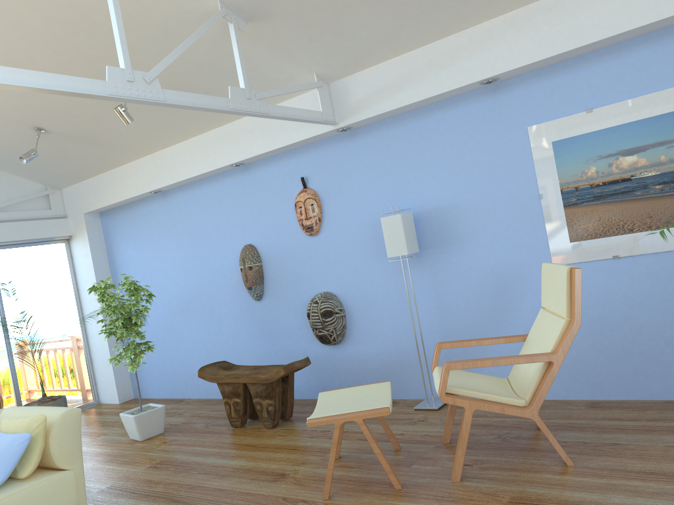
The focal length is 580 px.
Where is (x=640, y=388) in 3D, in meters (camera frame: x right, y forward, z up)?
(1.91, 3.66, -0.85)

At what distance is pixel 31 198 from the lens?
652cm

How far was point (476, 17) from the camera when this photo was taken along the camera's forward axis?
3727 mm

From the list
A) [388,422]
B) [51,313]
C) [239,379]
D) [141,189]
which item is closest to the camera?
[388,422]

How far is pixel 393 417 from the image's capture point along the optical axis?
4255 mm

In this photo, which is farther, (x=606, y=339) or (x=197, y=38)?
(x=606, y=339)

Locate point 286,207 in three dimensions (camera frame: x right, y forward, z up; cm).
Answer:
(-44, 515, 40)

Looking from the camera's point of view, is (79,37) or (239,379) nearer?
(79,37)

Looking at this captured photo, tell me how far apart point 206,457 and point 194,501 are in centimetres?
76

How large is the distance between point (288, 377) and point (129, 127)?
8.86 feet

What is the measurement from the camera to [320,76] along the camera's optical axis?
14.5ft

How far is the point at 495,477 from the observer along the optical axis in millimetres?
2952

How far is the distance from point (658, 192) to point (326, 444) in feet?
8.60

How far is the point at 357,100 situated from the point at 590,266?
2.03m

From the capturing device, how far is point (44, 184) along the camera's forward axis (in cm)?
669

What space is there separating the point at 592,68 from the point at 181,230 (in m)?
4.07

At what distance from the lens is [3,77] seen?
250cm

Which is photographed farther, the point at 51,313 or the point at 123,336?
the point at 51,313

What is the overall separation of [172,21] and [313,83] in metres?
1.06

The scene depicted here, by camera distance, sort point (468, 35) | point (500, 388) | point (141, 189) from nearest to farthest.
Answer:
point (500, 388), point (468, 35), point (141, 189)

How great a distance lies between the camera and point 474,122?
4088 millimetres

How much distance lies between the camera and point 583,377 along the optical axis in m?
3.86

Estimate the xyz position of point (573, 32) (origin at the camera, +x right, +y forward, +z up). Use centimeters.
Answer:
(141, 347, 131)
